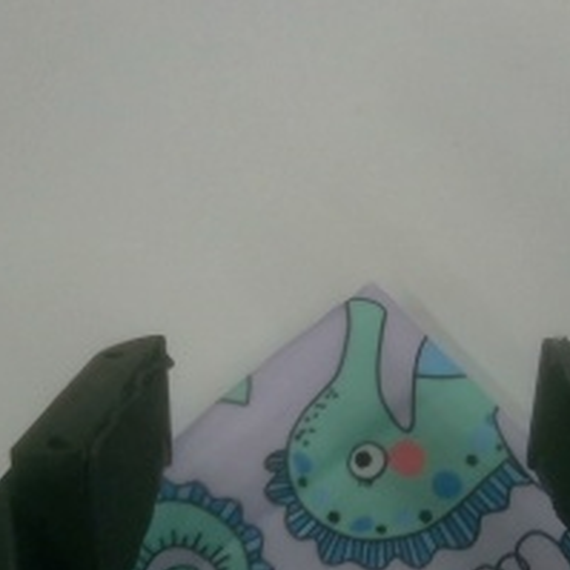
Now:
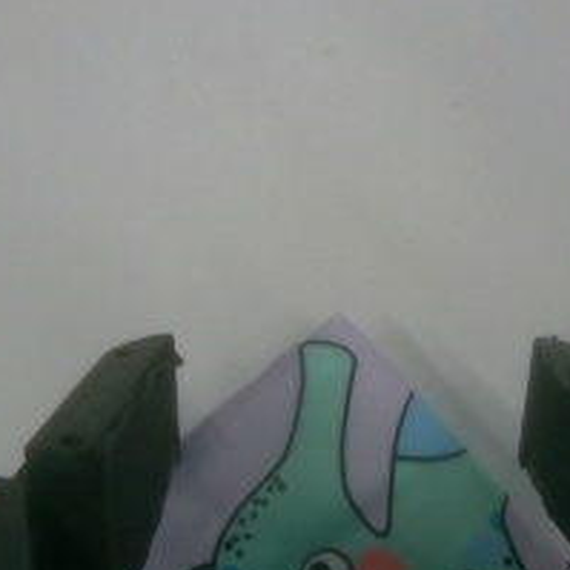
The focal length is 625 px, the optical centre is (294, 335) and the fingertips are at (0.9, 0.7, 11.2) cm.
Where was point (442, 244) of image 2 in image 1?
[449, 243]
